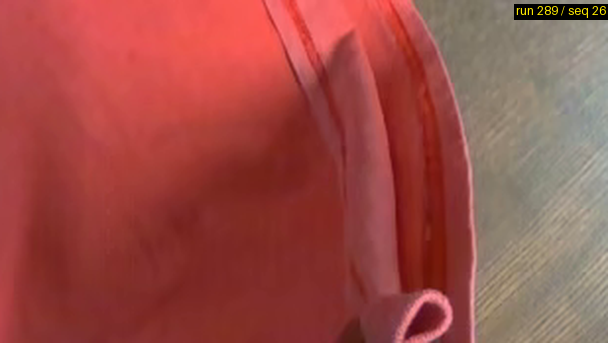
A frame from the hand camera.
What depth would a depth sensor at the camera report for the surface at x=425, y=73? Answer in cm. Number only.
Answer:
28.4
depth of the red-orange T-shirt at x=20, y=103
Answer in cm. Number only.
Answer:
33.1
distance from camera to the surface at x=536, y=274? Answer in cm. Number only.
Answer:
29.0
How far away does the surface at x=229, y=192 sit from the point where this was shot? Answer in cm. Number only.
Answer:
30.8
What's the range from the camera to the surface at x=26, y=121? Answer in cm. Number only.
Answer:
33.2
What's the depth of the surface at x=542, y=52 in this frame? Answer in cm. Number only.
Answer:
27.8
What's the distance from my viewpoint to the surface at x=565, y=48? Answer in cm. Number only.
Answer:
27.6
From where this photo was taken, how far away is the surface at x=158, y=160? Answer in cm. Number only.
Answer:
31.7
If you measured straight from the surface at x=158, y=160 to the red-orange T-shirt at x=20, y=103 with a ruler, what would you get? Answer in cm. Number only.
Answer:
7.7
